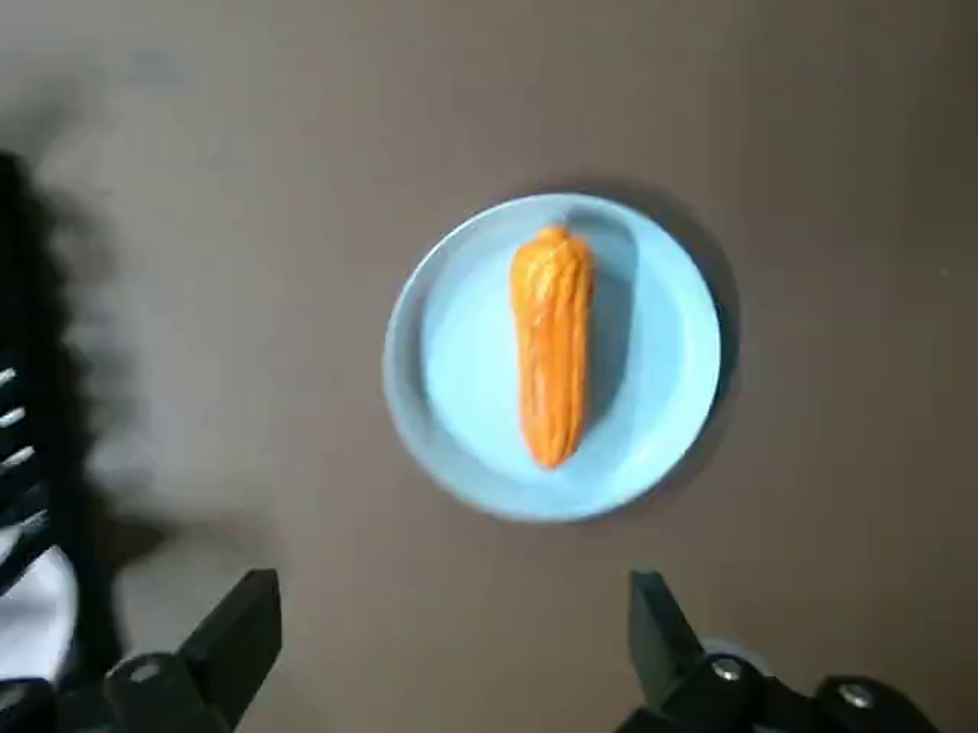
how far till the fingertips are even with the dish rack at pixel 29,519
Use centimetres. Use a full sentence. The remaining forward travel before the fingers are even with the dish rack at pixel 29,519 is 16.9 centimetres.
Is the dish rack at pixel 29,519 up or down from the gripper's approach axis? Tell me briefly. Go down.
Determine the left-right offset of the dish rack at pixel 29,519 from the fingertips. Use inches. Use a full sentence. Measured left/right from the fingertips, the dish rack at pixel 29,519 sits 9.9 inches to the left.
